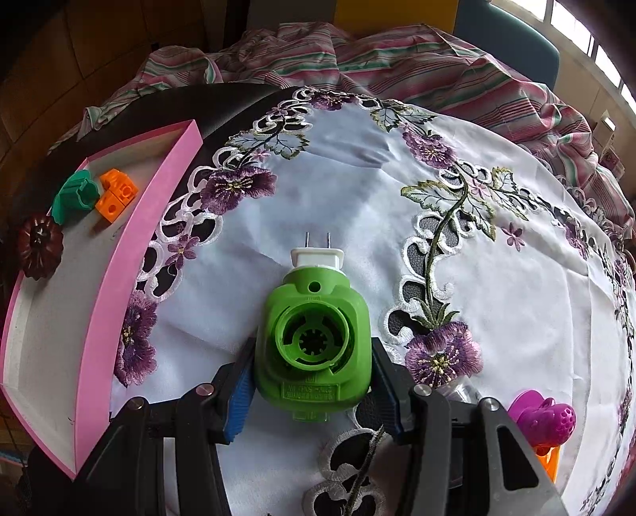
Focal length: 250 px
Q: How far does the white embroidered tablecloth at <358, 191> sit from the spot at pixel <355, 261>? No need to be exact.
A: 6 centimetres
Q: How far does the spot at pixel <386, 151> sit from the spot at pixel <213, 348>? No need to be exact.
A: 22 centimetres
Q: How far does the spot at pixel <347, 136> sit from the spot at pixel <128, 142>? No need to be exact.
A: 25 centimetres
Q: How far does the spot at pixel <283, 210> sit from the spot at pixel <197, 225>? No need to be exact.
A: 6 centimetres
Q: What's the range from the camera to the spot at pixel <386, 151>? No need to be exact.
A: 20 centimetres
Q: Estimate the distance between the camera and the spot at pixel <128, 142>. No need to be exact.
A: 19 centimetres
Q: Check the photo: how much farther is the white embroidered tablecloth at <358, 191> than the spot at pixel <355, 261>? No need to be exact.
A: 3 centimetres
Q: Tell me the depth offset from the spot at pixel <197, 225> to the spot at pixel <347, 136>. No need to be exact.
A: 5 centimetres
